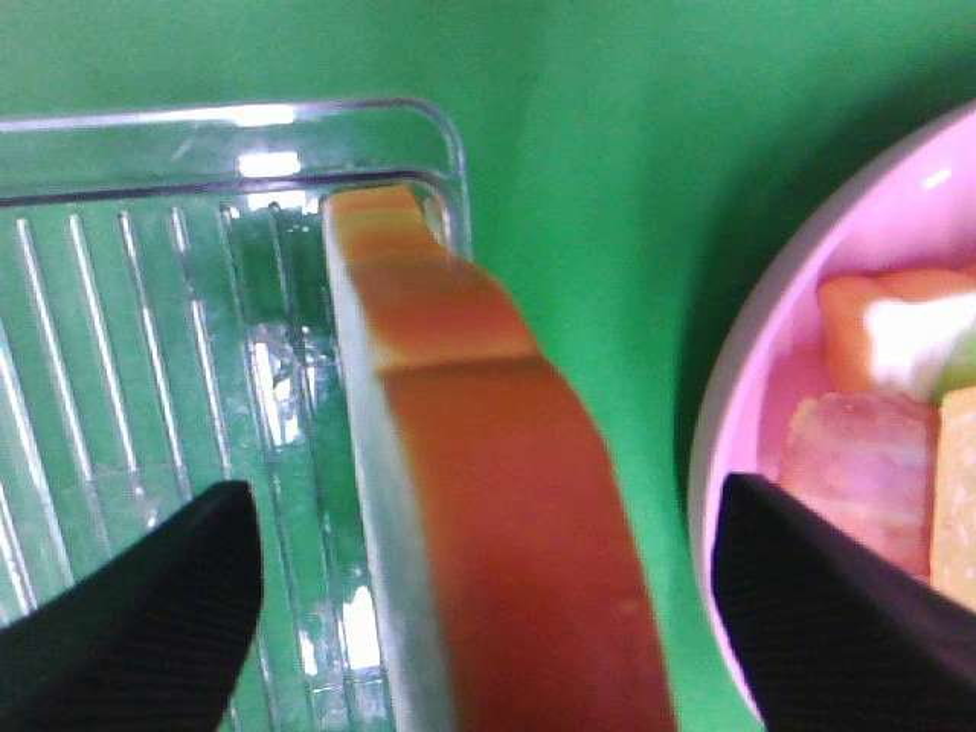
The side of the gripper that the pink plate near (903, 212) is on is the right.
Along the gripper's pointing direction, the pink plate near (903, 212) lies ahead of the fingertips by 8.1 cm.
